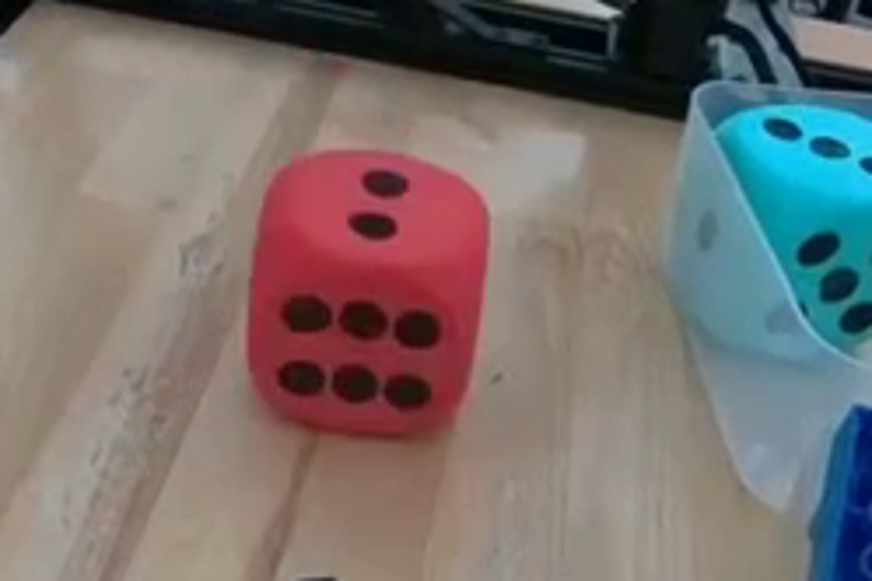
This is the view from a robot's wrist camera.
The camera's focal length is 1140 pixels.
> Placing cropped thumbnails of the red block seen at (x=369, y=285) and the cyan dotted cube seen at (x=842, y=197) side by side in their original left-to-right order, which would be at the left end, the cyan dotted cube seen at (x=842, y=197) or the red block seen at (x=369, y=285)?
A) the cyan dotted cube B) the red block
B
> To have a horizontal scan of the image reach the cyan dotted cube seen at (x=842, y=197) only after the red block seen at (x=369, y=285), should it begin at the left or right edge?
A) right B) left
B
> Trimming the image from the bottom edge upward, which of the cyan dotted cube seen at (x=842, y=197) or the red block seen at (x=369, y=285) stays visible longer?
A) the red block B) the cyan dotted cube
B
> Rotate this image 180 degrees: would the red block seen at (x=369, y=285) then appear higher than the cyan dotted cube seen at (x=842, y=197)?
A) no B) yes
B
